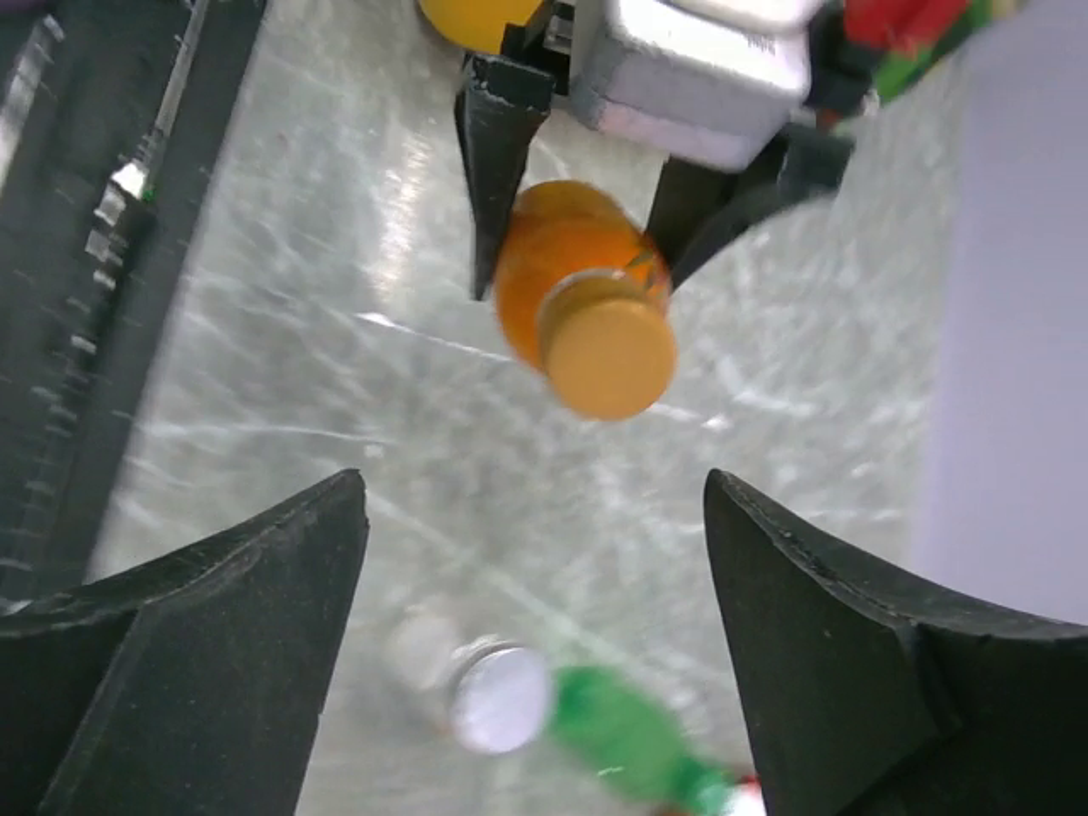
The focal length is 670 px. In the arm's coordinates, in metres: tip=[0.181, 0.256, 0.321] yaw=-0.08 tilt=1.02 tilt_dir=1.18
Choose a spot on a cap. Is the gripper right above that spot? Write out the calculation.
Cap: at (504, 697)
Going straight down, the gripper lands at: (335, 465)
Offset right in the image ≈ 0.069 m
Offset up in the image ≈ -0.117 m
Image right, in the arm's axes = (cos(yaw), sin(yaw)) = (cos(-0.08), sin(-0.08)) = (0.997, -0.080)
Image up, in the arm's axes = (-sin(yaw), cos(yaw)) = (0.080, 0.997)
Move = offset right · image right + offset up · image up = 0.069 · (0.997, -0.080) + (-0.117) · (0.080, 0.997) = (0.059, -0.122) m
Target = tip + move = (0.181, 0.256) + (0.059, -0.122) = (0.240, 0.134) m
Length of the move = √(0.059² + (-0.122)²) = 0.136 m
Lined up (within 0.02 m)? 0.136 ≥ 0.02, so no
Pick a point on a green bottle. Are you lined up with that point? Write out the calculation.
Green bottle: at (621, 731)
Going straight down, the gripper lands at: (335, 465)
Offset right in the image ≈ 0.162 m
Offset up in the image ≈ -0.165 m
Image right, in the arm's axes = (cos(yaw), sin(yaw)) = (cos(-0.08), sin(-0.08)) = (0.997, -0.080)
Image up, in the arm's axes = (-sin(yaw), cos(yaw)) = (0.080, 0.997)
Move = offset right · image right + offset up · image up = 0.162 · (0.997, -0.080) + (-0.165) · (0.080, 0.997) = (0.148, -0.177) m
Target = tip + move = (0.181, 0.256) + (0.148, -0.177) = (0.329, 0.079) m
Length of the move = √(0.148² + (-0.177)²) = 0.231 m
Lined up (within 0.02 m)? 0.231 ≥ 0.02, so no
